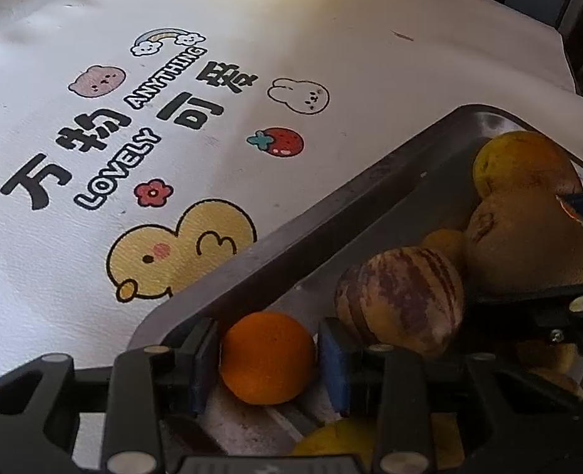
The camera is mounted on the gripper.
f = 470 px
Need to know how much deeper pixel (293, 117) is than pixel (445, 225).
That's about 4.0 centimetres.

Need to know how much deeper pixel (373, 102) is than pixel (306, 179).
That's about 5.9 centimetres.

Need to know how much deeper pixel (548, 17) is than pixel (205, 165).
That's about 137.9 centimetres.

For the log: distance between pixel (548, 17) and pixel (421, 152)?
approx 192.7 centimetres

Work out how far pixel (421, 152) is from the camera's viewpoint.
Its depth is about 25.3 centimetres.

distance from pixel (306, 179) to pixel (445, 225)?
Estimated: 7.8 centimetres.

Distance from pixel (205, 165) to pixel (293, 117)?
Roughly 7.0 centimetres.

